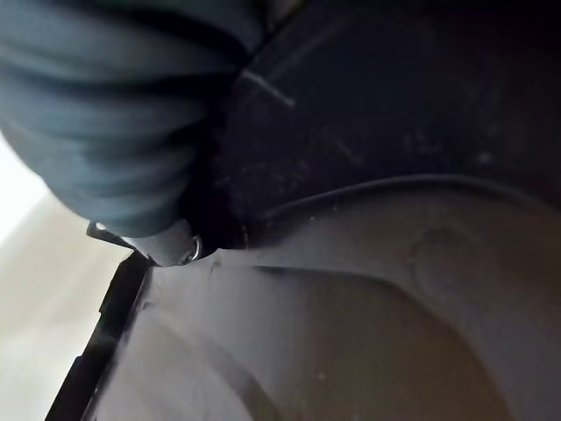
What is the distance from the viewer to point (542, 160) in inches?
2.88

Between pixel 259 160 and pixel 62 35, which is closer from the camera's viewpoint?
pixel 62 35

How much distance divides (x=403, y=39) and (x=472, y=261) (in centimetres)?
6.1

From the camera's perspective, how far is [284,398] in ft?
0.272

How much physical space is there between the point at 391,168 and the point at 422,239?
24 millimetres

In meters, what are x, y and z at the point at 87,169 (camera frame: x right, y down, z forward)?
(-0.049, -0.015, 0.076)

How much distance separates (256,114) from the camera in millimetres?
83

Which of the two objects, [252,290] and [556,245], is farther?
[252,290]

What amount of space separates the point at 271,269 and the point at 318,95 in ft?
0.201

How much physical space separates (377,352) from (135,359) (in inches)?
3.91

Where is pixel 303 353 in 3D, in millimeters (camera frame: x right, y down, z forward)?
(11, 40, 86)

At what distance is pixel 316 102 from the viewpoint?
7.9 cm

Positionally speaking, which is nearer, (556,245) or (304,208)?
(556,245)

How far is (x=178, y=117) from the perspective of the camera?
0.074m

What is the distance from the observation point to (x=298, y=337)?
3.51 inches

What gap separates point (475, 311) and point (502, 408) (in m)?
0.021

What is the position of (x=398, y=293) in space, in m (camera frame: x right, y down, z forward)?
(0.039, 0.021, 0.083)

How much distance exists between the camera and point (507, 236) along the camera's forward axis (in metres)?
0.074

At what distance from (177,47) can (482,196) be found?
8.9 centimetres

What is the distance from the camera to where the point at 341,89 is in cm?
7.7

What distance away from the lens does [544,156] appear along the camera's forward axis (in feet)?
0.238
